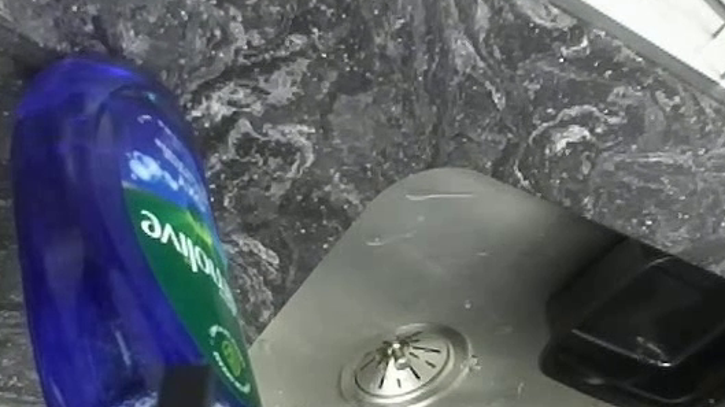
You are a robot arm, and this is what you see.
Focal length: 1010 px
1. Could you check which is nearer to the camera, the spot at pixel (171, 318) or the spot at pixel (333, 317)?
spot at pixel (171, 318)
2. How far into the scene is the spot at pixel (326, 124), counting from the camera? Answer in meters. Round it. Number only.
0.46
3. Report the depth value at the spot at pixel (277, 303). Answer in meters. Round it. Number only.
0.53
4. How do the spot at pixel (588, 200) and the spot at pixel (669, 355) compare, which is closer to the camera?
spot at pixel (588, 200)
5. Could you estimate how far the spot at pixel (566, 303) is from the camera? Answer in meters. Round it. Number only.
0.82
